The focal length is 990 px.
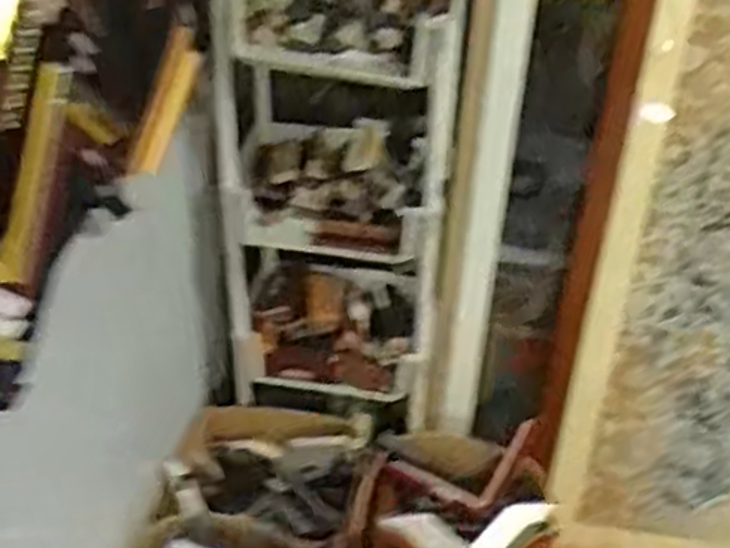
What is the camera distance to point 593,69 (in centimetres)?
162.1

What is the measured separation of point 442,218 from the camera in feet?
4.683

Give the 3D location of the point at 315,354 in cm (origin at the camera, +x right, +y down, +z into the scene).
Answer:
(-8.2, 13.5, 165.4)

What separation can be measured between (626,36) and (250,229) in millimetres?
634

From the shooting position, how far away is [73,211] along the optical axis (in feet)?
3.488

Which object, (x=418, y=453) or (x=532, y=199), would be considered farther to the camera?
(x=532, y=199)

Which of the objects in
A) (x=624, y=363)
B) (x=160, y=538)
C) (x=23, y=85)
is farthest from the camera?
(x=624, y=363)

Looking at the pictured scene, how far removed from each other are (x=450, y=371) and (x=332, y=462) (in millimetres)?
246

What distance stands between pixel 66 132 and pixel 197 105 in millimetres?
367

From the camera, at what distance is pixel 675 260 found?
149.7 cm

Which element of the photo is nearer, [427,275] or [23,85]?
[23,85]

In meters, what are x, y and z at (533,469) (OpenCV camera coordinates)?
(0.267, 0.310, 1.558)

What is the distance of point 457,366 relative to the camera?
65.11 inches

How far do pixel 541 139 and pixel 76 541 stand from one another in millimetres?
1005

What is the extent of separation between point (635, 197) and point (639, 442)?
424mm

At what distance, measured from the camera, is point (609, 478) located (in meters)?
1.665

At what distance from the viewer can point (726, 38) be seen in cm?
134.4

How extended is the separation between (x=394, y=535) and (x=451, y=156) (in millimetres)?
569

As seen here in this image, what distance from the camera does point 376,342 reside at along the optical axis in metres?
1.666

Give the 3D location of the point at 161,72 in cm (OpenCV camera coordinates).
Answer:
(-23.3, -23.2, 114.6)

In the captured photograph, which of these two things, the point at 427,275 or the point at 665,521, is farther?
the point at 665,521

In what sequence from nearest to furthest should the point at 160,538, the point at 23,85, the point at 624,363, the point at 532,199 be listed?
the point at 23,85
the point at 160,538
the point at 624,363
the point at 532,199

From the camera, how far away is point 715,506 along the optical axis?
1666 mm
